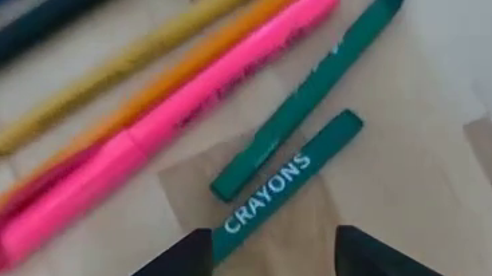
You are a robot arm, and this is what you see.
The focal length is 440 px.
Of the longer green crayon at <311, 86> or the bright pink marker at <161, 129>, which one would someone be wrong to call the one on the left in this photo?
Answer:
the longer green crayon
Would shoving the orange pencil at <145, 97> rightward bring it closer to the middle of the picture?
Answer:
yes
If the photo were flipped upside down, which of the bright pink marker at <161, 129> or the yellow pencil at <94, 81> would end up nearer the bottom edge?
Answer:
the yellow pencil
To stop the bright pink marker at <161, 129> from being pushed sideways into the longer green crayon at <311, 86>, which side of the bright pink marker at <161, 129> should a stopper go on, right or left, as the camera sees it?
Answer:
right
